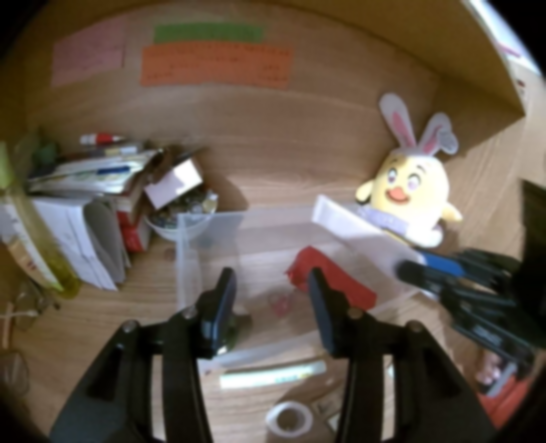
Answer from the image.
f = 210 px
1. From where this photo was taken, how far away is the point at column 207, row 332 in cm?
7
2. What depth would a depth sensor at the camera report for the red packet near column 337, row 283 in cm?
25
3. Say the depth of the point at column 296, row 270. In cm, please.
25
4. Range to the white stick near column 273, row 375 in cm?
16
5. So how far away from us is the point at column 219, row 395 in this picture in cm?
15
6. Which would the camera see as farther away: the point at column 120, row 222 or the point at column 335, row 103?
point at column 335, row 103
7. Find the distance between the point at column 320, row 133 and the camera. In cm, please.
31
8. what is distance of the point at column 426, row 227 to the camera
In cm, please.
28
